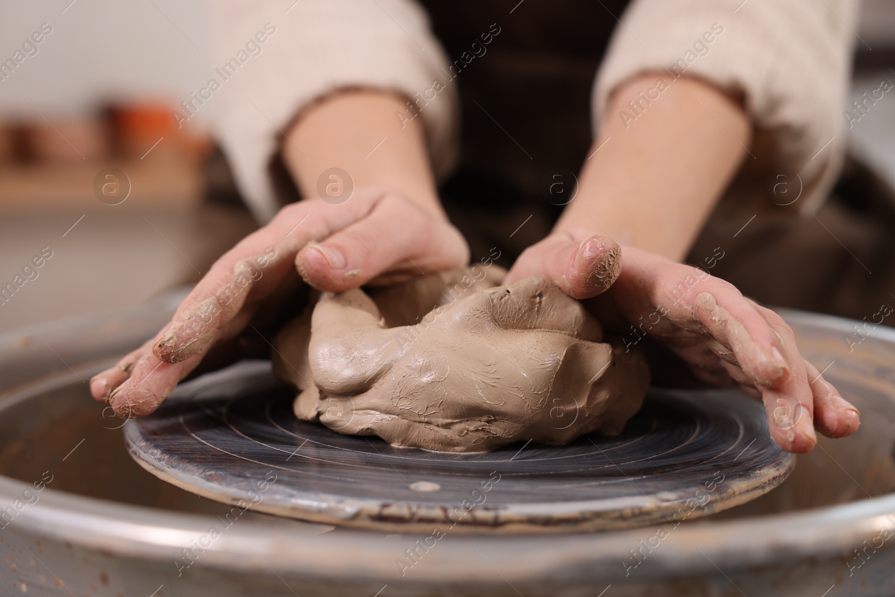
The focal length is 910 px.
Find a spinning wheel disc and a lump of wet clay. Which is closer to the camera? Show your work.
Spinning wheel disc: pixel (456, 488), depth ≈ 36.8 cm
Lump of wet clay: pixel (460, 362), depth ≈ 41.3 cm
Compare the depths: 36.8 < 41.3
Closer: spinning wheel disc
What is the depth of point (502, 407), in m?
0.409
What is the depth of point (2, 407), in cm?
51.6
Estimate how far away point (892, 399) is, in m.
0.536
